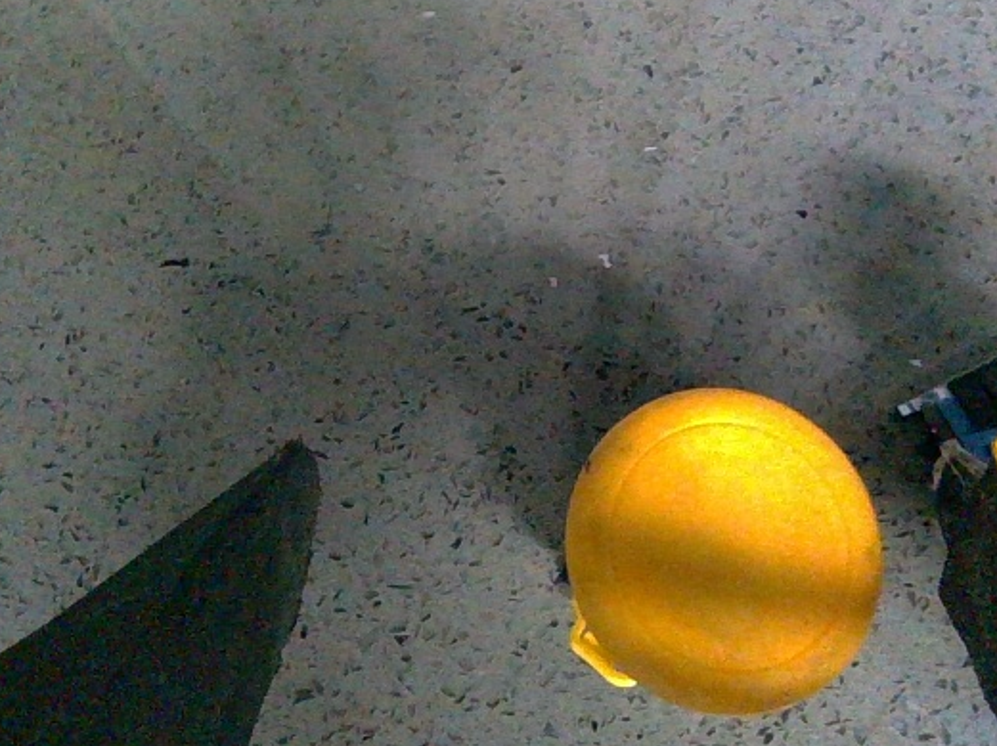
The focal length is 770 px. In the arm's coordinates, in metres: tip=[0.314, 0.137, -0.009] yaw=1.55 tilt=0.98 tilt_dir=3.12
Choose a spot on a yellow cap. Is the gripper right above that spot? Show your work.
Yellow cap: at (726, 538)
Spot straight below the gripper: (619, 472)
Offset right in the picture ≈ 0.010 m
Offset up in the picture ≈ -0.011 m
Picture right, in the arm's axes = (cos(yaw), sin(yaw)) = (cos(1.55), sin(1.55)) = (0.021, 1.000)
Picture up, in the arm's axes = (-sin(yaw), cos(yaw)) = (-1.000, 0.021)
Move = offset right × picture right + offset up × picture up = 0.010 × (0.021, 1.000) + (-0.011) × (-1.000, 0.021) = (0.011, 0.010) m
Goal = tip + move = (0.314, 0.137) + (0.011, 0.010) = (0.325, 0.147) m
Distance to move = √(0.011² + 0.010²) = 0.015 m
Lined up (within 0.02 m)? 0.015 < 0.02, so yes
